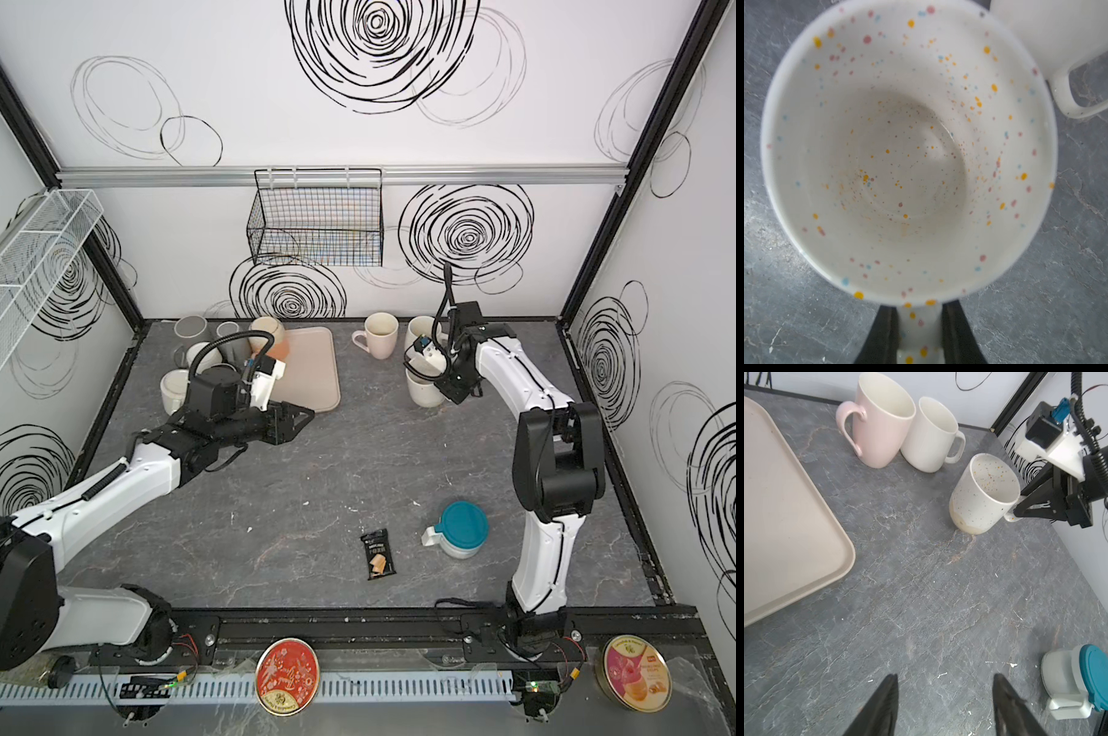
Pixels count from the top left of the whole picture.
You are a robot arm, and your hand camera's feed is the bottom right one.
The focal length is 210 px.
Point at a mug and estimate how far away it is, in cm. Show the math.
Position in the image: (986, 496)
Edges: (958, 481), (1008, 510)
Size in the image = sqrt((1008 - 958)^2 + (510 - 481)^2) = 58 px
Actual size ≈ 8.7 cm
Distance from the camera = focal length * actual size / size in the image = 210 * 8.7 / 58 = 31.5 cm
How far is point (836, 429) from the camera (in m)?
0.35
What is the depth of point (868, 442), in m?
0.31
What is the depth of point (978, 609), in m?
0.35
